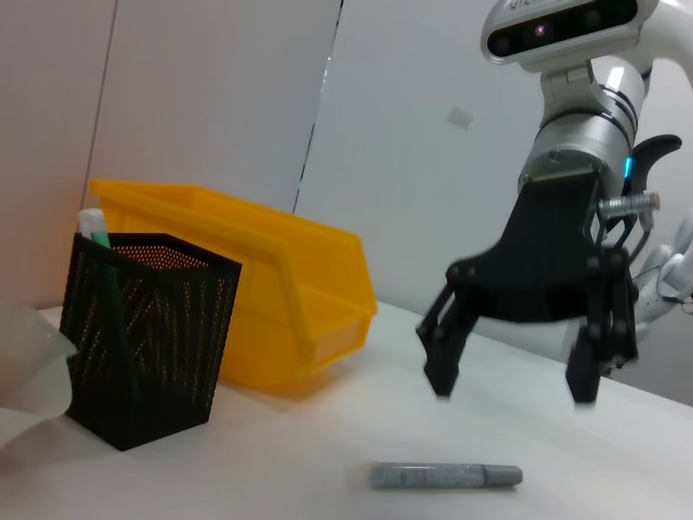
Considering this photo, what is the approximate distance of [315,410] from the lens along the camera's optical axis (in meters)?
0.497

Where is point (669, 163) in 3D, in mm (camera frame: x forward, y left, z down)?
(2331, -1154, -350)

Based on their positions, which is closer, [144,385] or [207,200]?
[144,385]

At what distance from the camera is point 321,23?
2.862 feet

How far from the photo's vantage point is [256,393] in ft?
1.638

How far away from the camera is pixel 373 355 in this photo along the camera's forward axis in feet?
2.145

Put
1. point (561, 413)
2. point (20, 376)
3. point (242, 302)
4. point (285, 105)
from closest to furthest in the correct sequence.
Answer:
1. point (20, 376)
2. point (242, 302)
3. point (561, 413)
4. point (285, 105)

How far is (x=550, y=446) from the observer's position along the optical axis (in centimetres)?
53.9

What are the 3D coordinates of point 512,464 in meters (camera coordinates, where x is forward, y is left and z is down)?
(0.489, -0.127, 0.148)

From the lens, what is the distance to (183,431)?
1.368ft

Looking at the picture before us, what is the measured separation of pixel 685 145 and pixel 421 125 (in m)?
1.794

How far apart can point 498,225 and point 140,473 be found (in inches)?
24.24

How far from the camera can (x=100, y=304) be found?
38.0 cm

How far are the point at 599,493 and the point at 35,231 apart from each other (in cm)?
47.6

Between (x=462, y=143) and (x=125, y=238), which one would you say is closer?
(x=125, y=238)

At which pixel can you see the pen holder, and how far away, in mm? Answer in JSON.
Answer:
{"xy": [147, 335], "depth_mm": 367}

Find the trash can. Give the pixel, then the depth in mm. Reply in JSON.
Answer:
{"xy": [271, 291], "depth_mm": 477}

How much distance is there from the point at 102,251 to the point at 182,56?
326mm

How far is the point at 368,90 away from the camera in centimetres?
90.3
